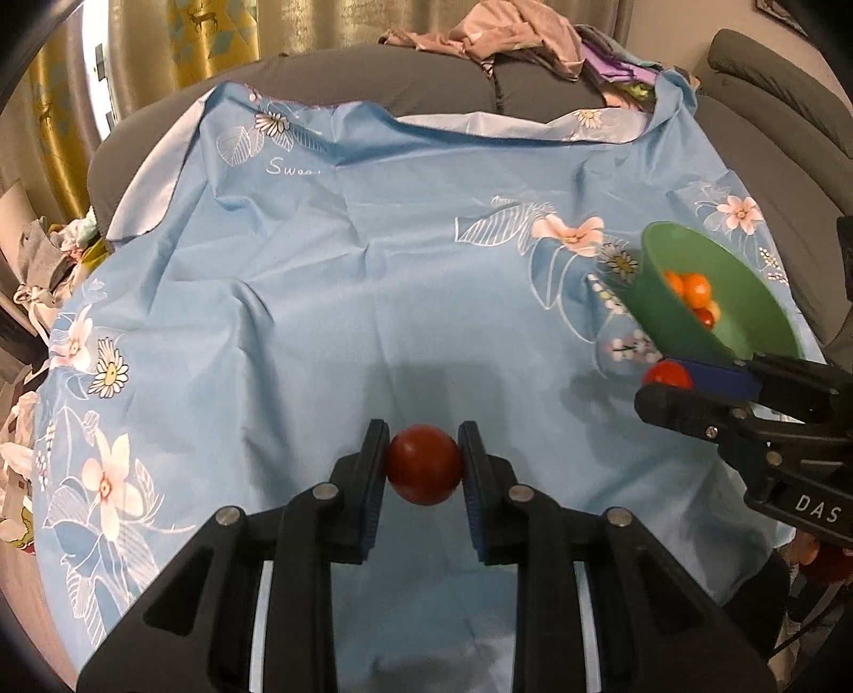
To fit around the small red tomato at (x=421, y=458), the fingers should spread 26 mm.
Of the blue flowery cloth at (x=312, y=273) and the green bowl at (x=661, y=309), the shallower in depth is the green bowl.
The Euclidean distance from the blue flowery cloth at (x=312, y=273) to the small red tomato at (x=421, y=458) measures 201 mm.
